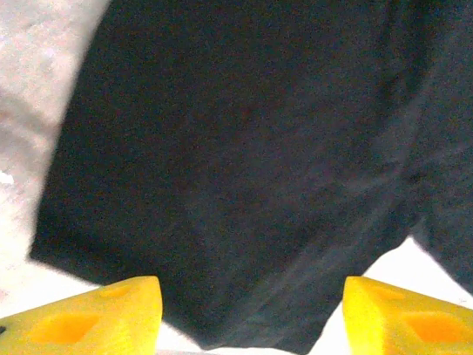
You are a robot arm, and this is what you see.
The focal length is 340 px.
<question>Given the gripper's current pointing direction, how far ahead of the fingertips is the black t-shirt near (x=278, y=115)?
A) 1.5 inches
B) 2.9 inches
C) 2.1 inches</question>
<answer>B</answer>
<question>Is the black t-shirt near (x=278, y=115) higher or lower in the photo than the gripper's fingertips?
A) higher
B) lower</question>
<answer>A</answer>
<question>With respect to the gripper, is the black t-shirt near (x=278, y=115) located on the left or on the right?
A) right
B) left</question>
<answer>A</answer>
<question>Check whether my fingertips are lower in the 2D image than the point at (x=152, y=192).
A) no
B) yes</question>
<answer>B</answer>
